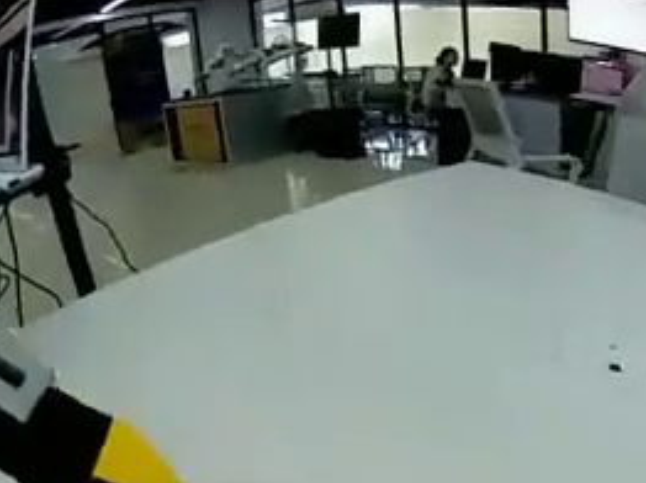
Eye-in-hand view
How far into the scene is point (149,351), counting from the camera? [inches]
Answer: about 16.6 inches
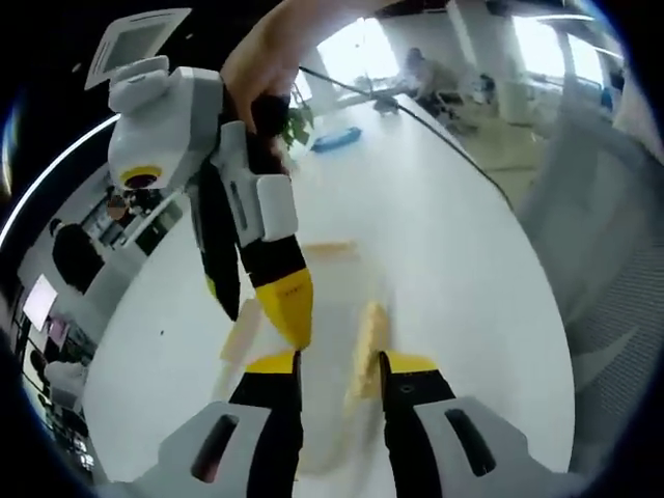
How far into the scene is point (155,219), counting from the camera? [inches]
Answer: about 98.0 inches
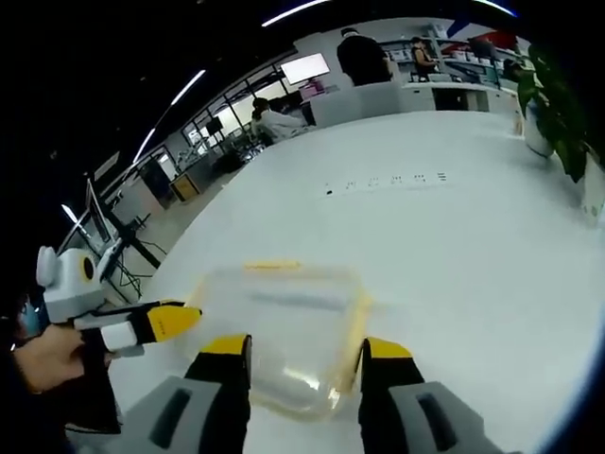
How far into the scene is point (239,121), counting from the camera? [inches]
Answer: about 184.2 inches
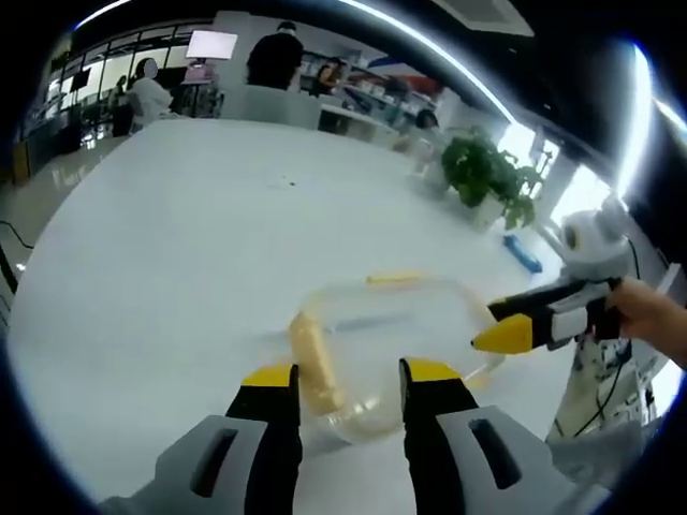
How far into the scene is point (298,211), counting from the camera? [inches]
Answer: about 13.3 inches
